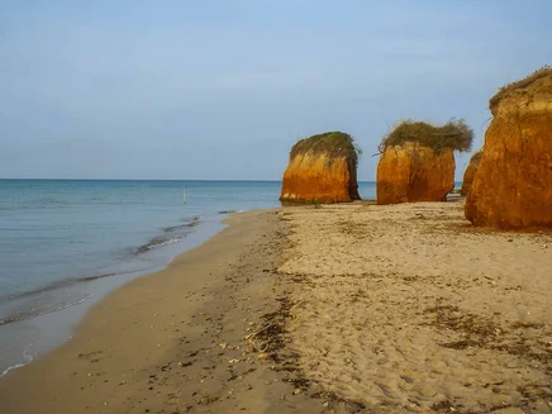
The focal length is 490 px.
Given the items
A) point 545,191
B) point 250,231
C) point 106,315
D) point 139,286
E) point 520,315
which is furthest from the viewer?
point 250,231

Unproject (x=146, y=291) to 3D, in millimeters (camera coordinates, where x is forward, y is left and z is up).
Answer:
(9506, 2574, -1683)

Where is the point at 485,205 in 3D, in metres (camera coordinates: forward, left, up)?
(14.26, -5.94, 0.02)

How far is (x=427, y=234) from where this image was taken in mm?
13421

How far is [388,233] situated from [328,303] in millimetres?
7403

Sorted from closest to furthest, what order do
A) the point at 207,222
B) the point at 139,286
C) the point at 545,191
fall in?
the point at 139,286
the point at 545,191
the point at 207,222

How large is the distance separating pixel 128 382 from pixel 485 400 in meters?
3.42

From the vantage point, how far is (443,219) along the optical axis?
1763 centimetres

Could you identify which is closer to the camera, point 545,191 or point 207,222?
point 545,191

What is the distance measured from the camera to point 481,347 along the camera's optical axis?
5.26 metres

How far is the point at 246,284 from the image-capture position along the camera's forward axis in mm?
9228

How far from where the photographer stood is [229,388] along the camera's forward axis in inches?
182

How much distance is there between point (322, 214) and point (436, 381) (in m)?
18.8

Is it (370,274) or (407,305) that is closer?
(407,305)

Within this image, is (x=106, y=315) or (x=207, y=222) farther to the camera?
(x=207, y=222)

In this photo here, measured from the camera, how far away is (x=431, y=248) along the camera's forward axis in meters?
11.2

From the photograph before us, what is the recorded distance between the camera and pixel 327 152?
3504 cm

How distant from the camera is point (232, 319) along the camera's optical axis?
698 centimetres

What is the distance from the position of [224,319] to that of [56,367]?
234 cm

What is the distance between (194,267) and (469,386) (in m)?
8.34

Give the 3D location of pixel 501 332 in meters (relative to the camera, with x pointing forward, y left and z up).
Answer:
(5.70, -2.57, -1.44)

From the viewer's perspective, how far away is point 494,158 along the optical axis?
14.0 metres

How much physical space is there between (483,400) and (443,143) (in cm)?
2663
